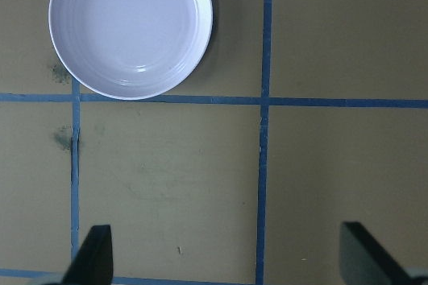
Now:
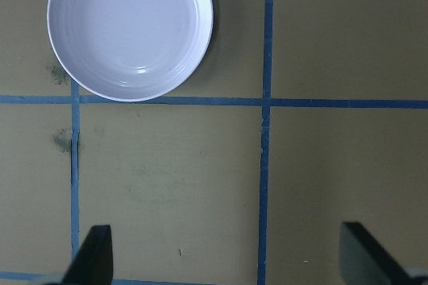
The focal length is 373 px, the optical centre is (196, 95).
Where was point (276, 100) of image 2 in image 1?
[274, 99]
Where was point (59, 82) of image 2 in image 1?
[60, 80]
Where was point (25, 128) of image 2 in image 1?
[26, 126]
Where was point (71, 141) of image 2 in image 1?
[71, 139]
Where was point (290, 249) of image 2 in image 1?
[288, 247]
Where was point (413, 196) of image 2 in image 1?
[410, 195]
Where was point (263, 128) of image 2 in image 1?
[262, 127]
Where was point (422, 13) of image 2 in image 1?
[419, 13]
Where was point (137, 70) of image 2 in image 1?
[137, 69]
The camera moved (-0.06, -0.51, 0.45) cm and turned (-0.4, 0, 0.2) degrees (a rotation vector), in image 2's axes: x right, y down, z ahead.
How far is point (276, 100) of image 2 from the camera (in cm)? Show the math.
Match in image 1: (274, 99)
Lens distortion: small
Without the rotation = (274, 99) rotated by (0.4, 0, -0.2) degrees = (274, 96)
Shift in y = 96 - 100 = -4 px, too small to triangulate
Estimated depth: about 45.5 cm
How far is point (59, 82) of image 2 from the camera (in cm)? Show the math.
Match in image 1: (60, 80)
Lens distortion: small
Without the rotation = (60, 80) rotated by (0.4, 0, -0.2) degrees = (60, 78)
Shift in y = 78 - 82 = -4 px, too small to triangulate
Estimated depth: about 47.6 cm
